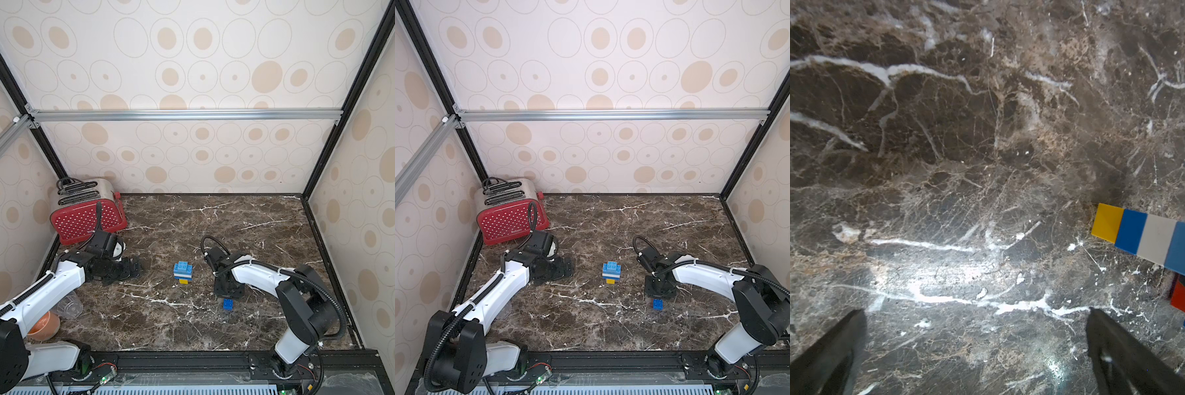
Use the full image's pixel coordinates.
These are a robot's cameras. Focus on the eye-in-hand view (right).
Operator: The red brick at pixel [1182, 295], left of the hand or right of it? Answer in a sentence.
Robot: With the gripper as reference, the red brick at pixel [1182, 295] sits to the right.
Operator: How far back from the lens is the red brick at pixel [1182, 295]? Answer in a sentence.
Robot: From the look of it, the red brick at pixel [1182, 295] is 12.0 in from the camera.
